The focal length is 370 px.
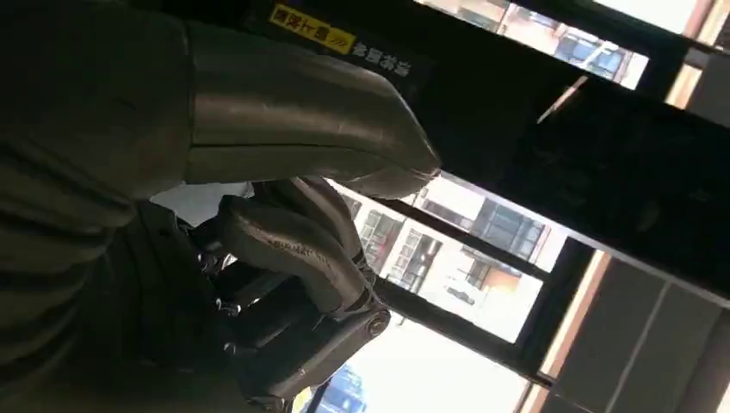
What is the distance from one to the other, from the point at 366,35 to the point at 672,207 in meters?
0.330

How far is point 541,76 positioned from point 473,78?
2.46 inches

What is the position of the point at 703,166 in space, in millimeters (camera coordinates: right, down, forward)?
(298, -38, 326)

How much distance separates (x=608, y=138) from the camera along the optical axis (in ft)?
1.120

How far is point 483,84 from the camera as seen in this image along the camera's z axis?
0.362 metres

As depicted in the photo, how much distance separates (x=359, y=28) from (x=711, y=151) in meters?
0.343

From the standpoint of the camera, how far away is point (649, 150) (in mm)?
335

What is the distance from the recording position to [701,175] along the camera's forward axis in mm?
326

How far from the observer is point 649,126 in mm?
335

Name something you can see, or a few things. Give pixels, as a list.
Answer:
- parcel [199,199]

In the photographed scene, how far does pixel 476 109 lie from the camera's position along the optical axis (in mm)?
362

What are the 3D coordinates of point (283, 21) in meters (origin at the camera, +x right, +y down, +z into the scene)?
(-0.087, -0.198, 0.389)

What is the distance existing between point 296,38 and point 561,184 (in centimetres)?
30.3

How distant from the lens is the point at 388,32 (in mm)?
376

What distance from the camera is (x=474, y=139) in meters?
0.362
